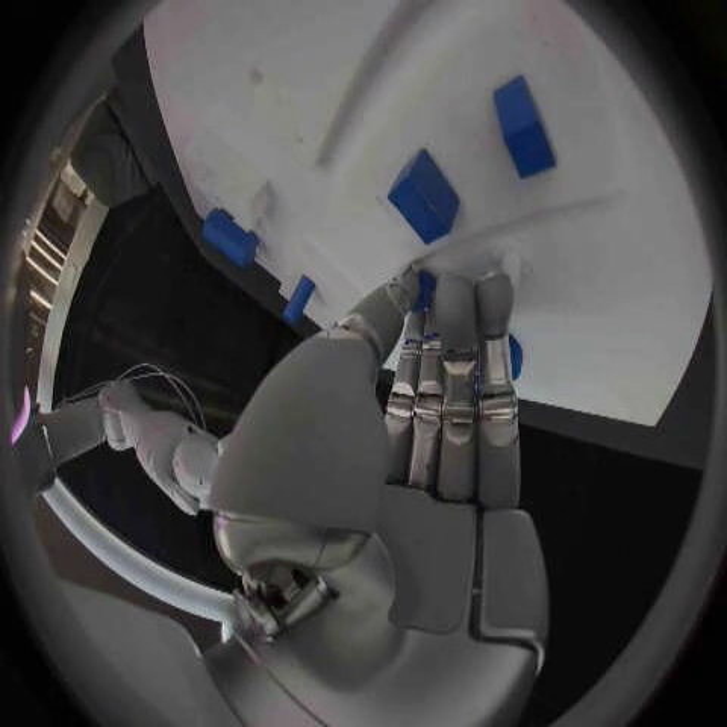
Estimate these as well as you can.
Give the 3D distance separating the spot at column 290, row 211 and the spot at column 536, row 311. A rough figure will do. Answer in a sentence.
The distance from the spot at column 290, row 211 to the spot at column 536, row 311 is 17 centimetres.
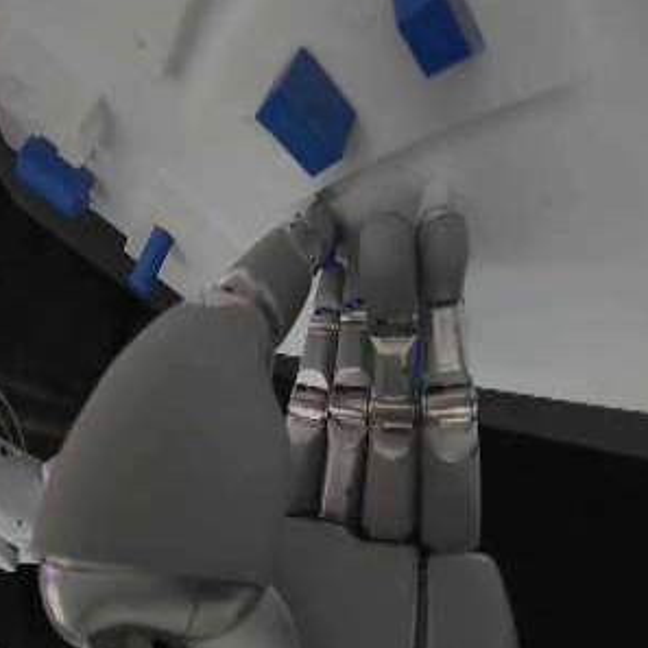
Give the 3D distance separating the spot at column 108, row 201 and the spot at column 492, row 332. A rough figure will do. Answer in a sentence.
The distance from the spot at column 108, row 201 to the spot at column 492, row 332 is 29 centimetres.
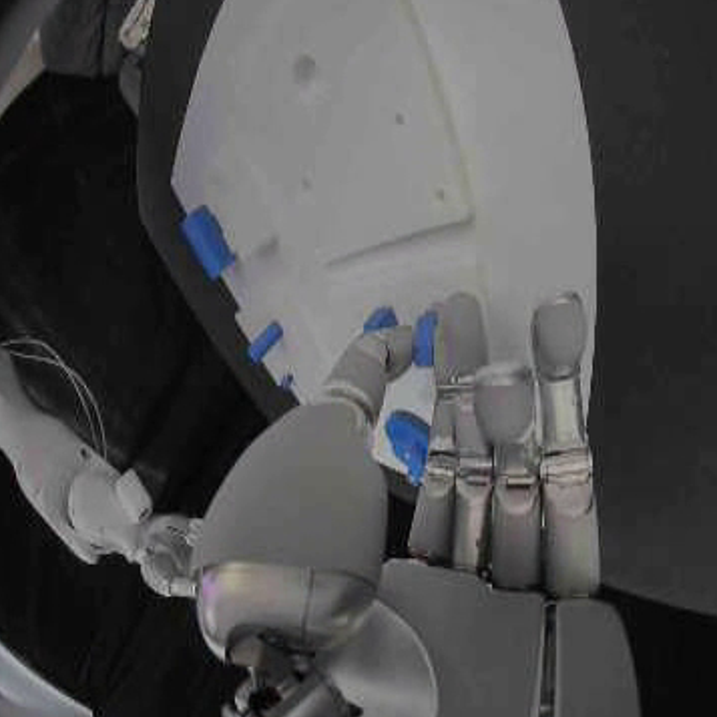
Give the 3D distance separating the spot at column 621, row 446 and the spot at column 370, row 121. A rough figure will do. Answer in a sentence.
The distance from the spot at column 621, row 446 to the spot at column 370, row 121 is 19 centimetres.
